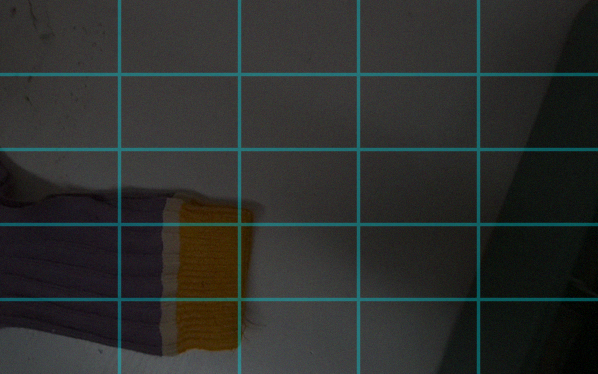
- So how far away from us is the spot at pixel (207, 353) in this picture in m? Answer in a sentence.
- The range from the camera to the spot at pixel (207, 353) is 0.225 metres.
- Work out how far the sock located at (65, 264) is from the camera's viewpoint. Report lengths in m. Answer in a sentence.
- The camera depth at the sock located at (65, 264) is 0.220 metres.
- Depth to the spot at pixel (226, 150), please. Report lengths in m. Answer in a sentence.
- Seen from the camera, the spot at pixel (226, 150) lies at a depth of 0.242 metres.
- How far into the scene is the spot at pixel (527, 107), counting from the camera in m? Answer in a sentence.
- The image puts the spot at pixel (527, 107) at a depth of 0.252 metres.
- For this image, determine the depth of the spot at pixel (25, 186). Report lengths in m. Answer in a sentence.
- The distance from the camera to the spot at pixel (25, 186) is 0.234 metres.
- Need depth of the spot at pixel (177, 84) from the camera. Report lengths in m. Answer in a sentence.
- The distance between the lens and the spot at pixel (177, 84) is 0.246 metres.
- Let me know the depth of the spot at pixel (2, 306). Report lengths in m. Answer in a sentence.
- Along the camera's viewing axis, the spot at pixel (2, 306) is 0.215 metres out.
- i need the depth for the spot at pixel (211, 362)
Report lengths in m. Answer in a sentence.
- In this image, the depth of the spot at pixel (211, 362) is roughly 0.225 metres.
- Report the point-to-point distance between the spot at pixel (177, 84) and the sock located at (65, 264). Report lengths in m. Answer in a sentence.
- distance from the spot at pixel (177, 84) to the sock located at (65, 264) is roughly 0.133 metres
